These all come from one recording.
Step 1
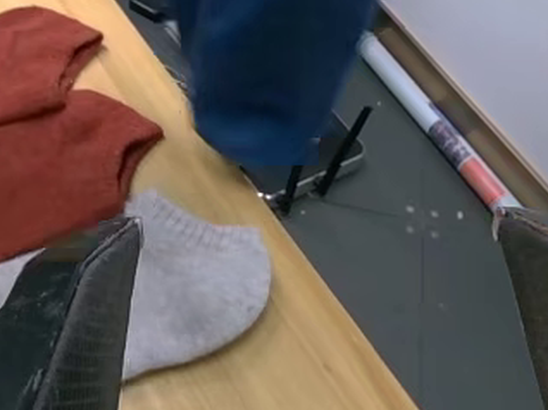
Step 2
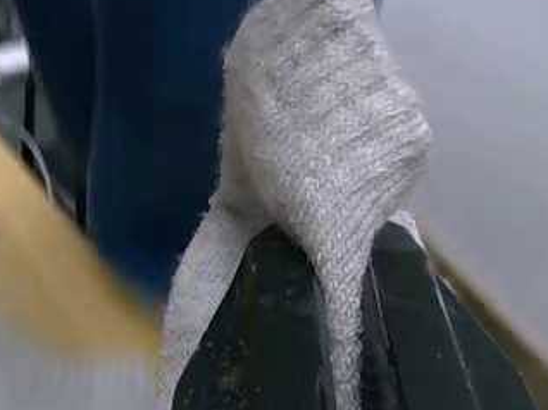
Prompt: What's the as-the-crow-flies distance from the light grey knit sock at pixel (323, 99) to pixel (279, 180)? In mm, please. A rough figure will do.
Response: 11 mm

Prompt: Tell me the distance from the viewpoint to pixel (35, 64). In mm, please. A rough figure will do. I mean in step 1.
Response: 400 mm

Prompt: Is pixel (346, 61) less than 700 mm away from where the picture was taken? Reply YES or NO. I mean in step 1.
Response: YES

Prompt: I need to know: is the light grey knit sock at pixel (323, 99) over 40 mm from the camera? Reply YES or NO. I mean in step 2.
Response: YES

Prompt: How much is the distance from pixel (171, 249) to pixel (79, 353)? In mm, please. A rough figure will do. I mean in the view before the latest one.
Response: 266 mm

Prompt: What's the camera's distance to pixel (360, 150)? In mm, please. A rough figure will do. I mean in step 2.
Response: 76 mm

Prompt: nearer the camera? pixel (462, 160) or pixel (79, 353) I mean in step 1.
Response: Pixel (79, 353)

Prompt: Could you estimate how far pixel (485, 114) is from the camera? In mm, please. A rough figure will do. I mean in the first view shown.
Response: 1226 mm

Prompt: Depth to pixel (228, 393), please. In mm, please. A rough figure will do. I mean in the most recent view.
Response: 65 mm

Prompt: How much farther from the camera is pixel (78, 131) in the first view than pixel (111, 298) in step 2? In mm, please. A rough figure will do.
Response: 100 mm

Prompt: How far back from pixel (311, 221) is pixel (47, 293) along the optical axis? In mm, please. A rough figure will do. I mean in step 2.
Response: 195 mm

